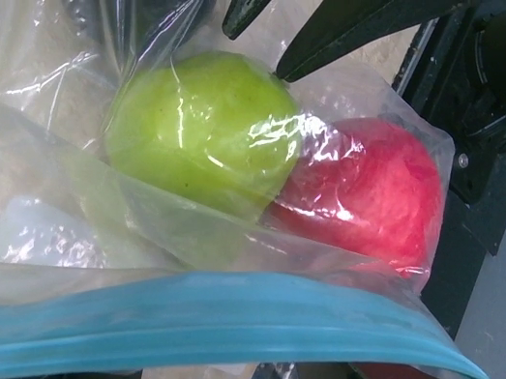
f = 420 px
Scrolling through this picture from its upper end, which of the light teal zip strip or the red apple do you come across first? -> The red apple.
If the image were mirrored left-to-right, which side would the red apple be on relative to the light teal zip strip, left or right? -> Left.
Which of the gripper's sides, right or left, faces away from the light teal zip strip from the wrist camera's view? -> Right.
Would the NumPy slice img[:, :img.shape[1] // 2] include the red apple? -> No.
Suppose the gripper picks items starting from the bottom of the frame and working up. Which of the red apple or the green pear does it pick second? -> The green pear.
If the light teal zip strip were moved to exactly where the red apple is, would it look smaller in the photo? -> Yes.
